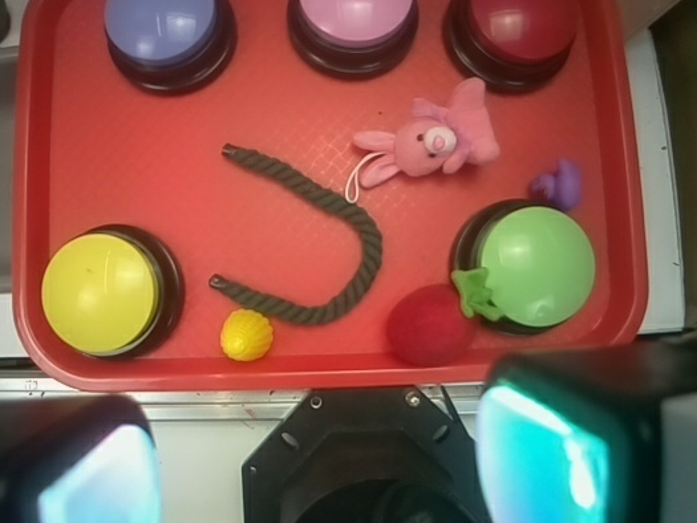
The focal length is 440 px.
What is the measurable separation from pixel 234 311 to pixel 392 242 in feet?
0.368

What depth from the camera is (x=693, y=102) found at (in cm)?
30.4

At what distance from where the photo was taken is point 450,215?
0.294 metres

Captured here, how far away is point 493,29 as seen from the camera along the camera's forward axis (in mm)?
270

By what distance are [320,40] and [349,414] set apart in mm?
233

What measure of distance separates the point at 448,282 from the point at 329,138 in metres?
0.122

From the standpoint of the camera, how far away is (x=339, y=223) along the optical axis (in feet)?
0.942

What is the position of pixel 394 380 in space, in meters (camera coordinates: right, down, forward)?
(0.029, 0.073, 0.271)

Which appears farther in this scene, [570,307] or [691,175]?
[691,175]

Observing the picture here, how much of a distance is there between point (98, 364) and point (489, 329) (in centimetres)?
25.5

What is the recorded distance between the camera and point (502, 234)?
0.851 ft

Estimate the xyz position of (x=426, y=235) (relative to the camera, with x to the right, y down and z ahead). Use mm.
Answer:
(52, -17, 292)

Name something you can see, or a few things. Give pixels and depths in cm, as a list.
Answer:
- red button (514, 16): 26.9 cm
- pink button (353, 1): 26.2 cm
- plush (433, 141): 25.8 cm

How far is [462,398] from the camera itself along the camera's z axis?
287mm

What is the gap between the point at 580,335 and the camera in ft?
0.977

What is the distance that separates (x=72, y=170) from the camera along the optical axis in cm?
27.9
